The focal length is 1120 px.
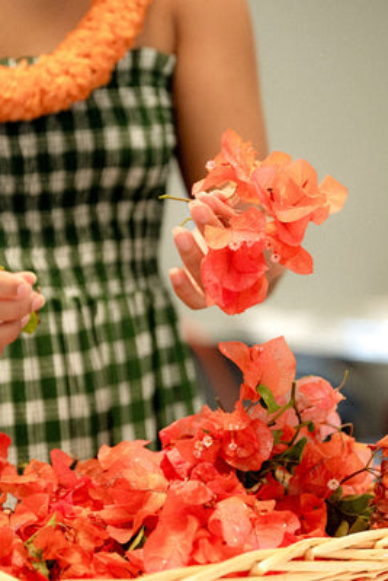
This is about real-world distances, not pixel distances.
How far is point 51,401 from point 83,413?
33 millimetres

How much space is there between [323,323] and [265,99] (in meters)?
1.17

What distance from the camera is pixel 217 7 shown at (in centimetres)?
108

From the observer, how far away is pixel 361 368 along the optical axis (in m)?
4.02

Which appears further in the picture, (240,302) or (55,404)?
(55,404)

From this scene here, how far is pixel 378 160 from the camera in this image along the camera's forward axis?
5351mm

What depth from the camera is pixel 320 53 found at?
5.09m

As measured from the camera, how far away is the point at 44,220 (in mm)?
1036

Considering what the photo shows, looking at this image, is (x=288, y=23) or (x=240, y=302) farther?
(x=288, y=23)

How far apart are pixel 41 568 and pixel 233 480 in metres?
0.12

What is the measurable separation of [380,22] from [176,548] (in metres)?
4.89

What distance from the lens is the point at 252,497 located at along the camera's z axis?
65cm

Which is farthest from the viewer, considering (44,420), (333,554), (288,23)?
(288,23)

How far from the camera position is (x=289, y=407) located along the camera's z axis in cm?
72

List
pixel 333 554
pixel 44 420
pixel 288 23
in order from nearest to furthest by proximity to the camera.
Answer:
pixel 333 554 → pixel 44 420 → pixel 288 23

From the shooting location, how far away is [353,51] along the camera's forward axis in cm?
516

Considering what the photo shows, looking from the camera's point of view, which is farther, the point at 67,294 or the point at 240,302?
the point at 67,294

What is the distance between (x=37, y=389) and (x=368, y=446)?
377mm

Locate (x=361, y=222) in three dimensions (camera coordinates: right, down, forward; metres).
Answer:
(0.80, -0.33, 5.39)

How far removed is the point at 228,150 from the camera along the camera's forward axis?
0.66 m

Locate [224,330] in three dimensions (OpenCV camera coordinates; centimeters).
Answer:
(13, 17, 484)

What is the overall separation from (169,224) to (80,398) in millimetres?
3935

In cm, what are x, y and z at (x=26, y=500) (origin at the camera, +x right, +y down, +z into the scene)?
(-10, 12, 67)
